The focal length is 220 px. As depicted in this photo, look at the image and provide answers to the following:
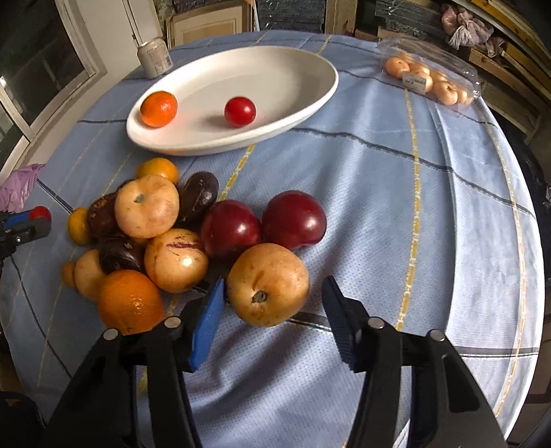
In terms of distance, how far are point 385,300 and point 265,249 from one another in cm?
8.7

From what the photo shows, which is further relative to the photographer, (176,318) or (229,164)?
(229,164)

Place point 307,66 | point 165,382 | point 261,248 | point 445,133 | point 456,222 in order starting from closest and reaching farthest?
point 165,382, point 261,248, point 456,222, point 445,133, point 307,66

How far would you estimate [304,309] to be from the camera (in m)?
0.128

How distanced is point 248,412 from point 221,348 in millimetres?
48

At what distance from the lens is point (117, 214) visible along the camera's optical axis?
11.1cm

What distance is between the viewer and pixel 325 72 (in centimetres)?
20.8

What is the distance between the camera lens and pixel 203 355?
0.228 ft

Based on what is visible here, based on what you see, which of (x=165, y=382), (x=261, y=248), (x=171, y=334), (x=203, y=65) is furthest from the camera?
(x=203, y=65)

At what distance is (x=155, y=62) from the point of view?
0.305 m

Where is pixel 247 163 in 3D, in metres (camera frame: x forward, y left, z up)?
(0.185, 0.024, 0.053)

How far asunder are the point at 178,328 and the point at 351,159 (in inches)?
7.01

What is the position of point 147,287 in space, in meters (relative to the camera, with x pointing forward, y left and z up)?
(0.114, 0.079, -0.039)

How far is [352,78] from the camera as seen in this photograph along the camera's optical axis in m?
0.249

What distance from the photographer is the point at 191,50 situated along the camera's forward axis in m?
0.401

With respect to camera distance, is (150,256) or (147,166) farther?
(147,166)

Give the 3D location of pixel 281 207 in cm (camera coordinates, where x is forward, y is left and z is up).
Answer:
(12.7, -0.4, 1.0)

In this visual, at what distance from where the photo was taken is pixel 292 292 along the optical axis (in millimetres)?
103

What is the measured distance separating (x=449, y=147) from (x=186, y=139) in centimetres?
29.0

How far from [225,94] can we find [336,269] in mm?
245

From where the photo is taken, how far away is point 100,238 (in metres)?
0.125

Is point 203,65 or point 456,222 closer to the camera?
point 456,222

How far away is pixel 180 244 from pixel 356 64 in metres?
0.374
